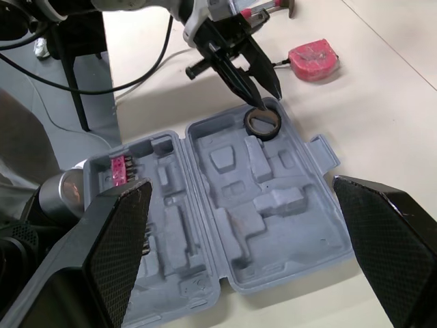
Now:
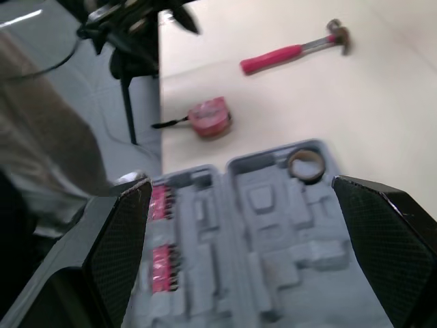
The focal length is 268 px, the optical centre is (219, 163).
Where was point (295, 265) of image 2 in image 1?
[260, 214]
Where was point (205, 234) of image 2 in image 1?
[171, 198]
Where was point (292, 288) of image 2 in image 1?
[259, 235]
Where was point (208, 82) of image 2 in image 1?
[159, 50]
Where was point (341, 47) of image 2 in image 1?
[287, 10]
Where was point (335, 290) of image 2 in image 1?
[297, 231]
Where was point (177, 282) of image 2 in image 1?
[148, 246]
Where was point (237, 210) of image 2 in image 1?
[201, 171]
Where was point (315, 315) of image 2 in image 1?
[281, 255]
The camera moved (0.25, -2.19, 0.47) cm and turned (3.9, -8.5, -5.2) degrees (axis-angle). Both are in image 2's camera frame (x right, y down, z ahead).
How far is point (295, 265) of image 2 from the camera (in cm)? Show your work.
Match in image 1: (260, 214)
Lens distortion: small
Without the rotation = (260, 214) rotated by (-3.9, 8.5, 5.2) degrees = (297, 241)
Disparity in y = 241 - 265 = -24 px
Pixels from centre = 241 - 163 = 78 px
Depth = (focal length × move down - pixels from centre × move ahead) / disparity = (268 × (-2.19) - 78 × 0.47) / (-24) = (-586.92 - 36.66) / (-24) = -623.58 / (-24) = 26.0 cm
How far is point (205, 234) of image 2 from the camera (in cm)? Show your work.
Match in image 1: (171, 198)
Lens distortion: small
Without the rotation = (171, 198) rotated by (-3.9, 8.5, 5.2) degrees = (207, 213)
Disparity in y = 213 - 234 = -21 px
Pixels from centre = 213 - 163 = 50 px
Depth = (focal length × move down - pixels from centre × move ahead) / disparity = (268 × (-2.19) - 50 × 0.47) / (-21) = (-586.92 - 23.5) / (-21) = -610.42 / (-21) = 29.1 cm
